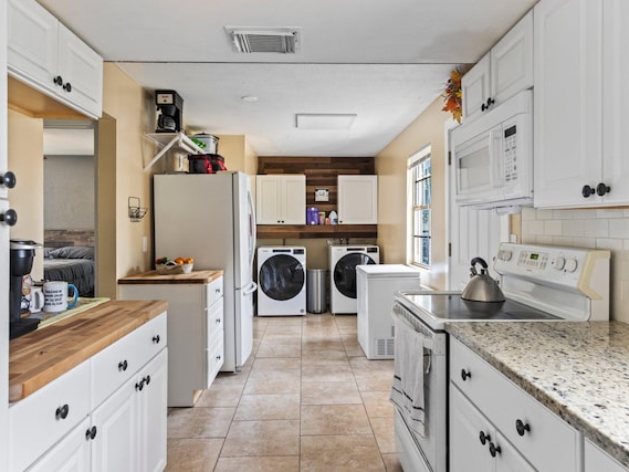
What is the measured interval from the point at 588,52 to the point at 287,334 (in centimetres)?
411

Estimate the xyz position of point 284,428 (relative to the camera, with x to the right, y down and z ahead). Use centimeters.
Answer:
(-19, 121, 261)

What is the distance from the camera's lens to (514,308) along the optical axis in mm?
1897

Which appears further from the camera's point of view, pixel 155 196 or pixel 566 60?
pixel 155 196

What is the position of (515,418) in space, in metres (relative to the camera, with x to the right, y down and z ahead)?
(0.53, 0.48, 1.10)

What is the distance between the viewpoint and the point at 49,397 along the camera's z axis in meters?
1.11

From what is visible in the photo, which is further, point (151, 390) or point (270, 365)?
point (270, 365)

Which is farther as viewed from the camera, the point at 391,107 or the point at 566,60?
the point at 391,107

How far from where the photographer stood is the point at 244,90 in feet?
11.2

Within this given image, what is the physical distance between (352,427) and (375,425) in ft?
0.50

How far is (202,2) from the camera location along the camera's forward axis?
1.70 meters

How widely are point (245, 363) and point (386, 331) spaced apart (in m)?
1.34

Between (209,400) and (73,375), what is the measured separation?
1.97 metres

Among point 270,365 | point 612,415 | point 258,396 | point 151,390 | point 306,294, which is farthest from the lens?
point 306,294

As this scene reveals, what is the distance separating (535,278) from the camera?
186 centimetres

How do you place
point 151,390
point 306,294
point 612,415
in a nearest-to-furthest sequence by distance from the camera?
point 612,415, point 151,390, point 306,294

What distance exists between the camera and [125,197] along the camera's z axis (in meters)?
2.88

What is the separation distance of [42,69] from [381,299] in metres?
3.13

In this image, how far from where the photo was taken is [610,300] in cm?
159

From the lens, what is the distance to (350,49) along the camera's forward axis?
7.01 ft

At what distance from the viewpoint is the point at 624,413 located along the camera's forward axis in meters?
0.83

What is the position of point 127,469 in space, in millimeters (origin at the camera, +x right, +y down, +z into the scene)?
(-717, 895, 1596)

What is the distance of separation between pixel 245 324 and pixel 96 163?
1.80m
